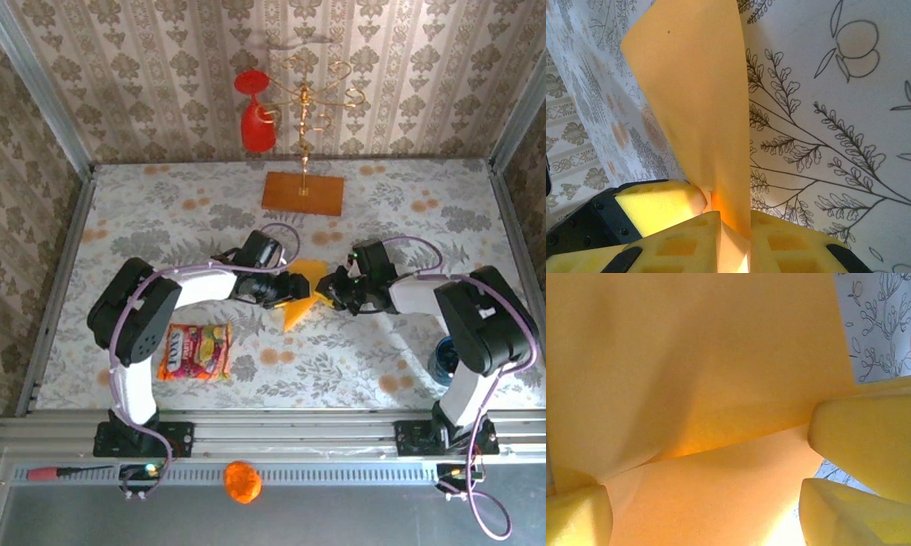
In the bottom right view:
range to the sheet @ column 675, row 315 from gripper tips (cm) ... 4.9
